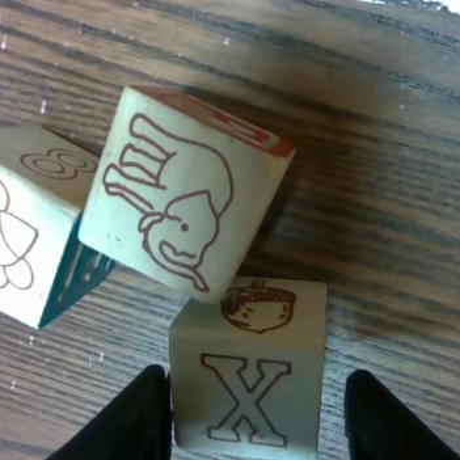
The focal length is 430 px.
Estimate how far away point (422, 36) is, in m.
0.09
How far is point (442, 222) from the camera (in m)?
0.10
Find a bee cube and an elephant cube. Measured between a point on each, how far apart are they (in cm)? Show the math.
Bee cube: pixel (8, 176), depth ≈ 7.8 cm
Elephant cube: pixel (191, 168), depth ≈ 7.2 cm
Difference in the image plane ≈ 3.5 cm
Depth difference = 7.8 − 7.2 = 0.6 cm
Straight-line distance = √(difference in the image plane² + depth difference²) = √(3.5² + 0.6²) = 3.6 cm
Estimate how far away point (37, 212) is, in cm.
7.8
